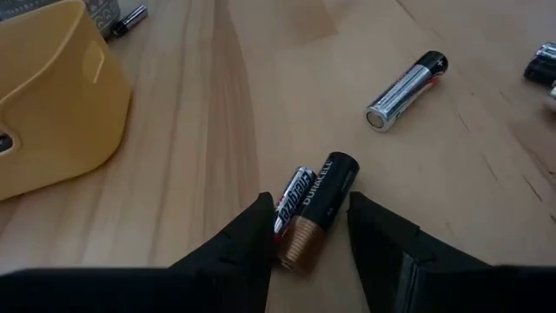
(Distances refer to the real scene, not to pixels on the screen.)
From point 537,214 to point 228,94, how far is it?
0.16 m

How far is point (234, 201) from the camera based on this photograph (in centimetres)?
12.9

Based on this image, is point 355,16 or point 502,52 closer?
point 502,52

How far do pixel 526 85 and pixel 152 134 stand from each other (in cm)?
19.7

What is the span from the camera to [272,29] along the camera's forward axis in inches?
8.17

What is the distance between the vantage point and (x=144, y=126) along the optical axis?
0.17 meters

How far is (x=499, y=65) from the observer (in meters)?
0.14

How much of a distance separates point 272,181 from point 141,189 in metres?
0.07

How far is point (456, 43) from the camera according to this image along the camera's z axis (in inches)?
6.13

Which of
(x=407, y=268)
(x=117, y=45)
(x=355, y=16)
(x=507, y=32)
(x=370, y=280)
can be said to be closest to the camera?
(x=407, y=268)

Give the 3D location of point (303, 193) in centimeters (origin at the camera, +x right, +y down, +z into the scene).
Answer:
(0.9, 1.4, 11.2)

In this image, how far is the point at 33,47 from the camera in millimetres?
182

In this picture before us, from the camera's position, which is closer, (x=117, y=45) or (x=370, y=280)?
(x=370, y=280)

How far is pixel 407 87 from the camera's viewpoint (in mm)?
130

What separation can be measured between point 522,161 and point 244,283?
0.12 m

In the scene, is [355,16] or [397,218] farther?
[355,16]

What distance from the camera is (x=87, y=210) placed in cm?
14.6

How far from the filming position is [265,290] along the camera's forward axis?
8.4 cm

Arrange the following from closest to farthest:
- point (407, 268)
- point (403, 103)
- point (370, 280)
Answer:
point (407, 268) < point (370, 280) < point (403, 103)

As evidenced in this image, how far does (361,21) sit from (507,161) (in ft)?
0.42

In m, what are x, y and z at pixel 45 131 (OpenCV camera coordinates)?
(-0.109, -0.013, 0.130)

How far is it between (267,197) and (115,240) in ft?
0.27

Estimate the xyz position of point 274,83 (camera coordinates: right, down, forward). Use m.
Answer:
(-0.003, -0.046, 0.171)
